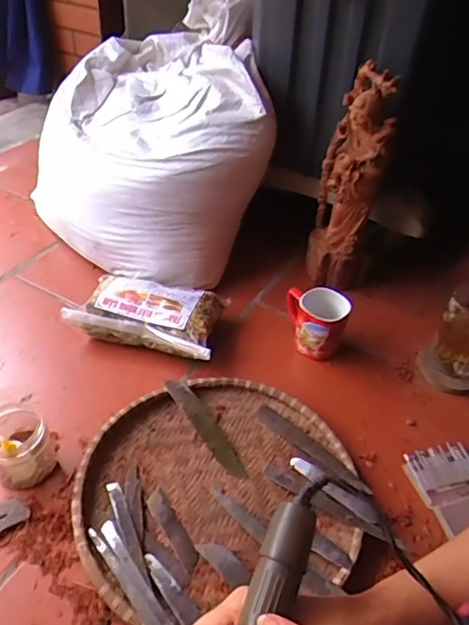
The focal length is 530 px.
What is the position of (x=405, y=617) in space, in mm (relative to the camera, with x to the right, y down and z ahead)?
(107, 190, 336)

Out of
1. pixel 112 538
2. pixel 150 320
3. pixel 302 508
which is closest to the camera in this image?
pixel 302 508

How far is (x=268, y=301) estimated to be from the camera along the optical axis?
94.0 cm

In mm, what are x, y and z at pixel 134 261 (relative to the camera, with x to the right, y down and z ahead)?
(-171, -87, 916)

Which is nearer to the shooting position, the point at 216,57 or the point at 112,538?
the point at 112,538

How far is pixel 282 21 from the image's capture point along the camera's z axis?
852 millimetres

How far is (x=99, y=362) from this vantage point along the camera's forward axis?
80.8cm

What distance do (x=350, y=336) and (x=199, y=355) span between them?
10.07 inches

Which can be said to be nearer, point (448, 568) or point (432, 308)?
point (448, 568)

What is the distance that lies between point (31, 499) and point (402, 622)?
18.46 inches

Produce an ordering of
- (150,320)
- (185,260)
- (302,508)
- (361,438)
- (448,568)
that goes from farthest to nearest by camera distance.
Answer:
(185,260) > (150,320) > (361,438) > (448,568) > (302,508)

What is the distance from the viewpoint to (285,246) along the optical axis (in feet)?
3.07

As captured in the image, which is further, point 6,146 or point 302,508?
point 6,146

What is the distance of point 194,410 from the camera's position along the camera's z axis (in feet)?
2.41

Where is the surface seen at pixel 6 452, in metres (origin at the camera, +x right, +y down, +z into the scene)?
(-0.258, 0.159, 0.605)

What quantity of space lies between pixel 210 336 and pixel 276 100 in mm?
424

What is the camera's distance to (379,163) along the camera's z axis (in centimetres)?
81.9

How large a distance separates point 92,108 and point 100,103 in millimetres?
19

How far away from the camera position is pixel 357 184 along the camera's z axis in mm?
844

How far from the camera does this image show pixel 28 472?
0.65m

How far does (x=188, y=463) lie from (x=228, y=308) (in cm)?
28.6

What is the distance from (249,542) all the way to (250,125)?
0.62m

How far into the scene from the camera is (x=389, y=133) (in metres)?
0.78
